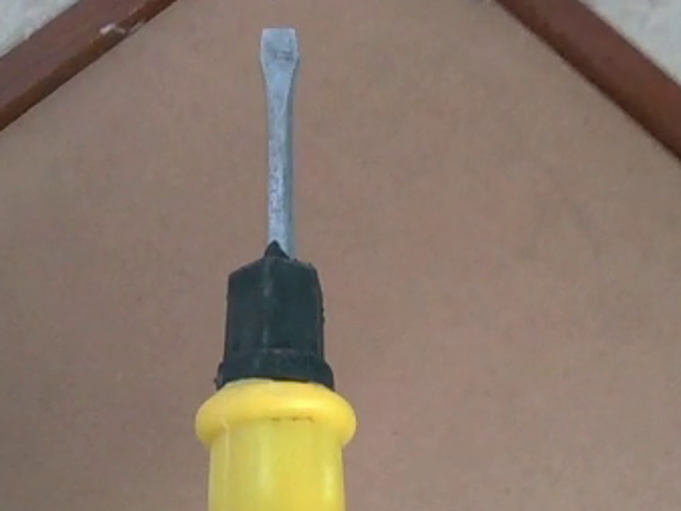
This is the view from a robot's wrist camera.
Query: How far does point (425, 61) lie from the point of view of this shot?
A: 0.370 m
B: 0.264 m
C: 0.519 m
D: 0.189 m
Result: B
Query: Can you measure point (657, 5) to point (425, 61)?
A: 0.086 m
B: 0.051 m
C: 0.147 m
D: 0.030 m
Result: A
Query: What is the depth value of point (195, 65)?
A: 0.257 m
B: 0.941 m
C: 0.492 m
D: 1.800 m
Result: A
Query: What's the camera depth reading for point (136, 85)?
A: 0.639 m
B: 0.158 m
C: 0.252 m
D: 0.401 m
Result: C
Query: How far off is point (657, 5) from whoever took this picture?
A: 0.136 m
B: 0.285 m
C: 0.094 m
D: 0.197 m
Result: B
